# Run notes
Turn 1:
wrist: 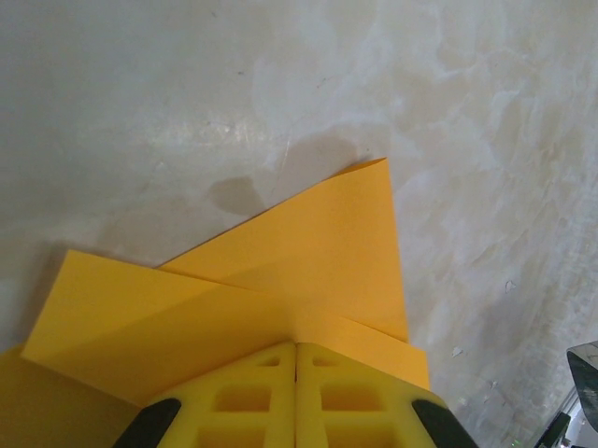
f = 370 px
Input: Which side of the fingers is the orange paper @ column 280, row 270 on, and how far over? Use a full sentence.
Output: The left/right gap between the gripper fingers and the orange paper @ column 280, row 270 measures 0.4 cm to the left.
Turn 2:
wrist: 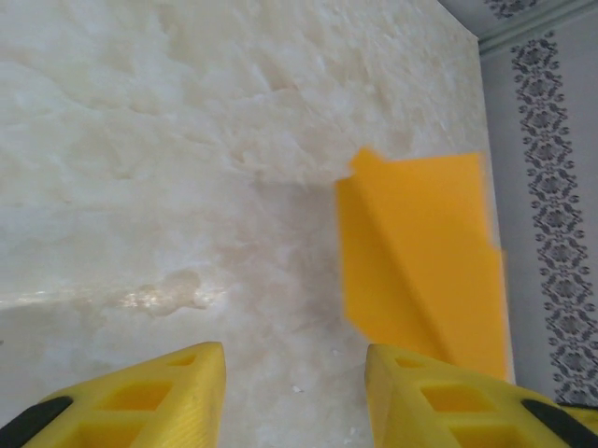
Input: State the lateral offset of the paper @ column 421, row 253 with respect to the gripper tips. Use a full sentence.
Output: Relative to the jaws, the side-to-side position of the paper @ column 421, row 253 is 7.6 cm to the right.
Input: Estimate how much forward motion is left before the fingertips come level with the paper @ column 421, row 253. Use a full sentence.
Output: The remaining forward travel before the fingers are even with the paper @ column 421, row 253 is 12.4 cm.
